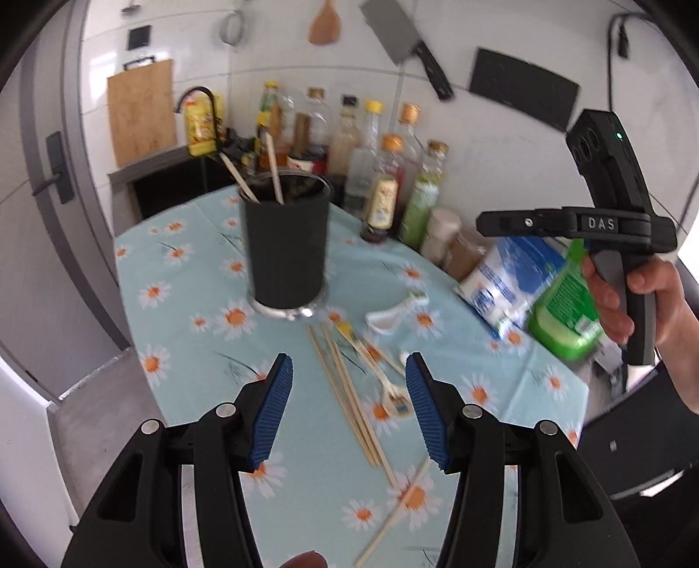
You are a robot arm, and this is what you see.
For this image, is the floral tablecloth seen at column 183, row 279 less than 500mm away from the camera? (Y/N)
Y
what depth is point column 421, row 519 at
Give it in mm.
Along the camera's viewing axis, point column 421, row 519 is 193mm out.
What margin of depth does point column 205, row 371 have over point column 420, row 497 in mm?
The front-to-back separation from point column 420, row 497 back to point column 205, row 371 is 69mm.
Estimate the camera's range to point column 446, row 396. Give it in mm.
From where the picture was taken, point column 446, row 396 is about 88mm away.
Please identify which of point column 353, row 383 and point column 243, row 424 is nearest the camera.
Weighing point column 353, row 383 against point column 243, row 424 for camera distance, the nearer is point column 243, row 424.
Give me the depth of point column 416, row 71. Give it in mm.
Point column 416, row 71 has a depth from the camera of 356mm.
how far is it point column 421, row 519 to the floral tablecloth seen at column 183, row 279
Give it in mm.
The 3D distance between point column 421, row 519 and the floral tablecloth seen at column 183, row 279 comes to 462mm.
